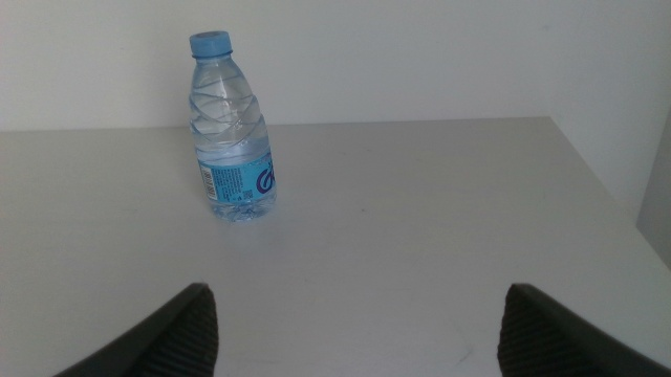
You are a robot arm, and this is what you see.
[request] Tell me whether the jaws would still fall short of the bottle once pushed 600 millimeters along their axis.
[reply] Nope
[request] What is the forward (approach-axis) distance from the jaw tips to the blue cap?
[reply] 278 millimeters
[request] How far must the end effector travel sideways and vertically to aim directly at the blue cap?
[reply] 102 millimeters to the left, 53 millimeters up
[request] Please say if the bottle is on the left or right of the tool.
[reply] Left
